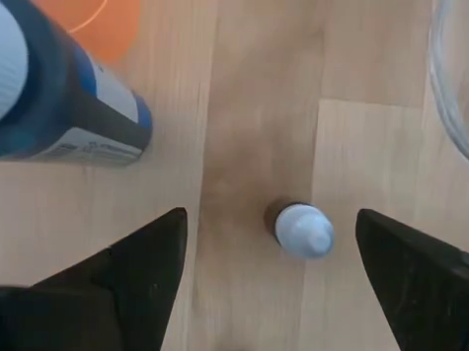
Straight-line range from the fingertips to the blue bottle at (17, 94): 8.0cm.
